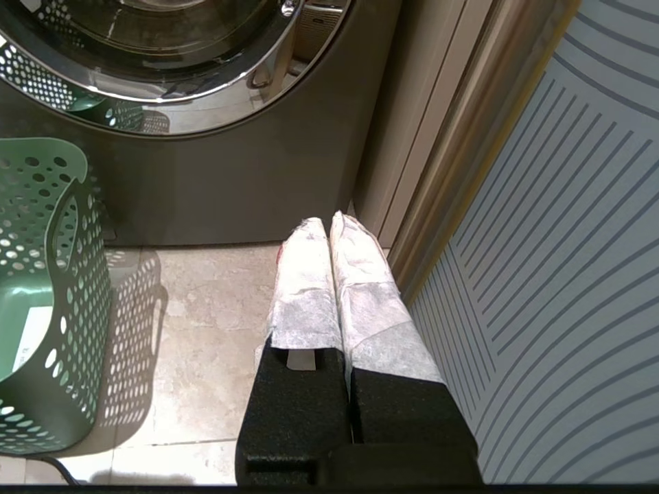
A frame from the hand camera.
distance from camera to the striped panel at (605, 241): 254mm
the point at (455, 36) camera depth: 607mm
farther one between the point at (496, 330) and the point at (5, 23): the point at (5, 23)
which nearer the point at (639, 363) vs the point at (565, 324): the point at (639, 363)
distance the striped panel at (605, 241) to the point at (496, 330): 129mm
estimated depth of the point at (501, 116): 322mm
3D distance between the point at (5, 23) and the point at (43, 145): 167mm
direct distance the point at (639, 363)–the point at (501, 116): 177mm
